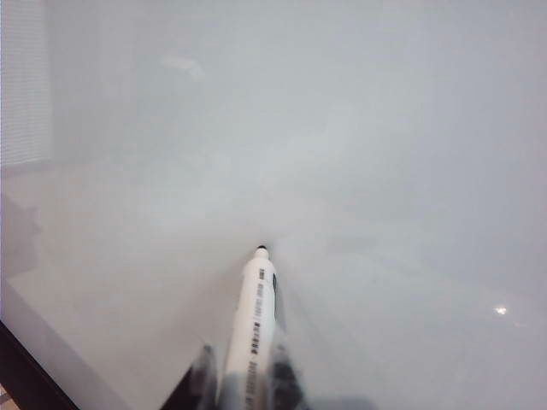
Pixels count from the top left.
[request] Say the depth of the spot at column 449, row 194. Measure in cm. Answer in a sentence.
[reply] The spot at column 449, row 194 sits 13.2 centimetres from the camera.
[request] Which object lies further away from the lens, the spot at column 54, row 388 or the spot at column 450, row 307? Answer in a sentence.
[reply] Of the spot at column 54, row 388 and the spot at column 450, row 307, the camera is farther from the spot at column 54, row 388.
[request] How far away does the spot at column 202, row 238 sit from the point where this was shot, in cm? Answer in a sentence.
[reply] In this image, the depth of the spot at column 202, row 238 is roughly 21.2 centimetres.
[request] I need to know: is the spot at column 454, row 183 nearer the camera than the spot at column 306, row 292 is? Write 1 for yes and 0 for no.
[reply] 1
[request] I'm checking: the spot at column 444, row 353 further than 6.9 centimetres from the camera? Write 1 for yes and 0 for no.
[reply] 1
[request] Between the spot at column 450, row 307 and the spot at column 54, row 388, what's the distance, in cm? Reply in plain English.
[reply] Straight-line distance, the spot at column 450, row 307 to the spot at column 54, row 388: 46.2 centimetres.
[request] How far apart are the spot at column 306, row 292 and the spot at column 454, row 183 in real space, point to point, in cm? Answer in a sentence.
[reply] Taking depth into account, the spot at column 306, row 292 and the spot at column 454, row 183 are 8.3 centimetres apart.
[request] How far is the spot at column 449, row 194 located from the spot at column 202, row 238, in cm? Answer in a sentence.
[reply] distance from the spot at column 449, row 194 to the spot at column 202, row 238 is roughly 12.9 centimetres
